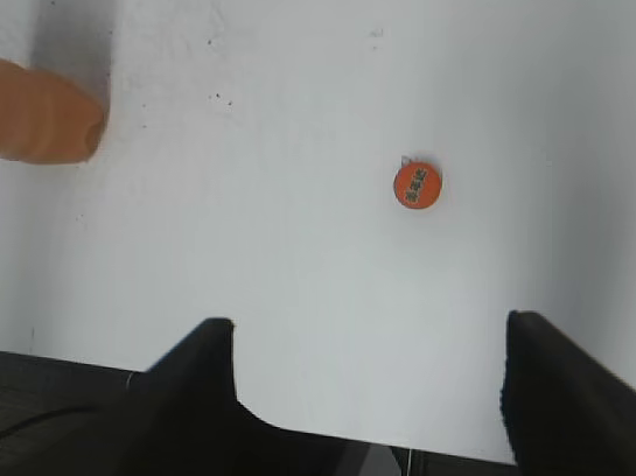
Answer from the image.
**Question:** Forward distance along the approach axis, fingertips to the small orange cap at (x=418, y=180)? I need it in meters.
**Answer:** 0.234

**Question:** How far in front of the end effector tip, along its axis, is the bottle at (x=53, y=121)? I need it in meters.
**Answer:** 0.251

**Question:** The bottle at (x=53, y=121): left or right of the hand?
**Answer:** left

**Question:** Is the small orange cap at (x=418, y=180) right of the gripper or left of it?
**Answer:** right

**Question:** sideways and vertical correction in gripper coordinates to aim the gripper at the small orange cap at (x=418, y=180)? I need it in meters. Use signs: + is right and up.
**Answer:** (0.034, -0.038)

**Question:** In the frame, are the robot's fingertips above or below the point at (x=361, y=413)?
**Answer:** above

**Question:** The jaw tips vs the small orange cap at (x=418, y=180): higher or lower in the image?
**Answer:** lower

